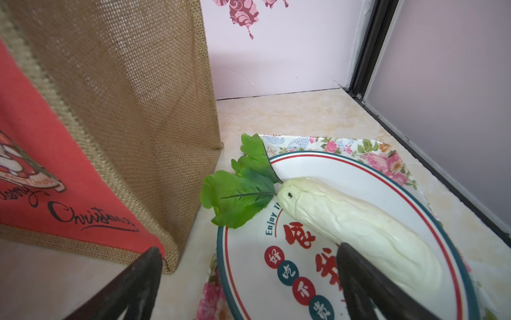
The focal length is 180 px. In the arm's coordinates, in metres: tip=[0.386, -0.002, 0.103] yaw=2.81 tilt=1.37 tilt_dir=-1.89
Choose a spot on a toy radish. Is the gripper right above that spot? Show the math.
Toy radish: pixel (345, 215)
Going straight down, the gripper lands at: (256, 304)
Offset right in the picture ≈ 0.080 m
Offset up in the picture ≈ 0.049 m
Picture right, in the arm's axes = (cos(yaw), sin(yaw)) = (cos(2.81), sin(2.81)) = (-0.946, 0.326)
Picture up, in the arm's axes = (-sin(yaw), cos(yaw)) = (-0.326, -0.946)
Move = offset right * picture right + offset up * picture up = 0.080 * (-0.946, 0.326) + 0.049 * (-0.326, -0.946) = (-0.092, -0.020) m
Target = tip + move = (0.386, -0.002) + (-0.092, -0.020) = (0.294, -0.022) m
Distance to move = sqrt((-0.092)^2 + (-0.020)^2) = 0.094 m
Lined up (within 0.02 m)? 0.094 >= 0.02, so no
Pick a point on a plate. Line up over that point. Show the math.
Plate: pixel (359, 171)
Going straight down, the gripper lands at: (256, 304)
Offset right in the picture ≈ 0.134 m
Offset up in the picture ≈ 0.122 m
Picture right, in the arm's axes = (cos(yaw), sin(yaw)) = (cos(2.81), sin(2.81)) = (-0.946, 0.326)
Picture up, in the arm's axes = (-sin(yaw), cos(yaw)) = (-0.326, -0.946)
Move = offset right * picture right + offset up * picture up = 0.134 * (-0.946, 0.326) + 0.122 * (-0.326, -0.946) = (-0.167, -0.072) m
Target = tip + move = (0.386, -0.002) + (-0.167, -0.072) = (0.219, -0.074) m
Distance to move = sqrt((-0.167)^2 + (-0.072)^2) = 0.182 m
Already lined up (within 0.02 m)? 0.182 >= 0.02, so no
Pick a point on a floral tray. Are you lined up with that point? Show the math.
Floral tray: pixel (381, 158)
Going straight down, the gripper lands at: (256, 304)
Offset right in the picture ≈ 0.185 m
Offset up in the picture ≈ 0.159 m
Picture right, in the arm's axes = (cos(yaw), sin(yaw)) = (cos(2.81), sin(2.81)) = (-0.946, 0.326)
Picture up, in the arm's axes = (-sin(yaw), cos(yaw)) = (-0.326, -0.946)
Move = offset right * picture right + offset up * picture up = 0.185 * (-0.946, 0.326) + 0.159 * (-0.326, -0.946) = (-0.227, -0.090) m
Target = tip + move = (0.386, -0.002) + (-0.227, -0.090) = (0.159, -0.092) m
Distance to move = sqrt((-0.227)^2 + (-0.090)^2) = 0.244 m
Lined up (within 0.02 m)? 0.244 >= 0.02, so no
